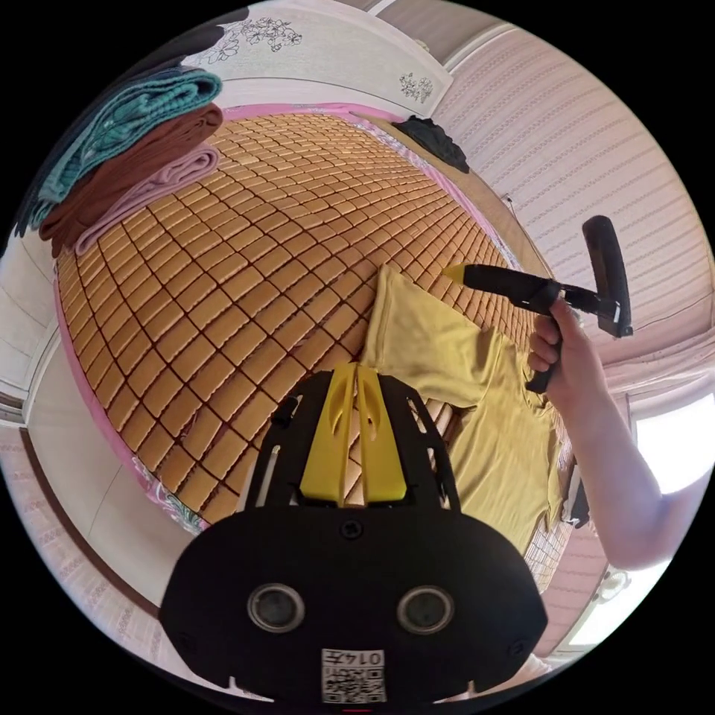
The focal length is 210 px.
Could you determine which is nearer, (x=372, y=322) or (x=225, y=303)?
(x=225, y=303)

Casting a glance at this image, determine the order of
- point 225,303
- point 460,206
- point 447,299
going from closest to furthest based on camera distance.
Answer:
point 225,303
point 447,299
point 460,206

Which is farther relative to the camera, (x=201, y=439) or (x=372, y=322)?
(x=372, y=322)

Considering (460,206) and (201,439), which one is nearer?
(201,439)

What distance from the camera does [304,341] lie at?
190 mm

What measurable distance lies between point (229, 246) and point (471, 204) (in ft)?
2.733

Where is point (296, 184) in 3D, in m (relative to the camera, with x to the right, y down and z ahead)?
(-0.098, -0.275, 0.241)

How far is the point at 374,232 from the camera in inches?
10.82

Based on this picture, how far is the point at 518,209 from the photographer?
3.342 ft

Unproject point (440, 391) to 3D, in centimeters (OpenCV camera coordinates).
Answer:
(9.9, 3.3, 24.7)

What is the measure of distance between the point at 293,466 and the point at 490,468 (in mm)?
318

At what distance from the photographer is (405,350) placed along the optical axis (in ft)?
0.781

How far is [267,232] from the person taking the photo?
0.653 ft

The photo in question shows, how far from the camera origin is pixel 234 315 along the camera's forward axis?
16.6 centimetres

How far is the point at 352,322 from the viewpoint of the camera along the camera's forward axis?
21.6 centimetres

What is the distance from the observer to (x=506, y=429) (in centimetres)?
30.9

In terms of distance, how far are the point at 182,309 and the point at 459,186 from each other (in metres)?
0.977

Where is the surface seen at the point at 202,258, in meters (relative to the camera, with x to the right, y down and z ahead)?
(-0.160, -0.107, 0.161)

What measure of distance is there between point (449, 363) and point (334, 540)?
0.863 ft

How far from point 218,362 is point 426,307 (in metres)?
0.256

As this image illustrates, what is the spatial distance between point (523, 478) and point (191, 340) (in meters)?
0.568

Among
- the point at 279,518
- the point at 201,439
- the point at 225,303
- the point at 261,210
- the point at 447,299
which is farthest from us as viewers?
the point at 447,299

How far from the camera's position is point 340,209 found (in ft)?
0.848
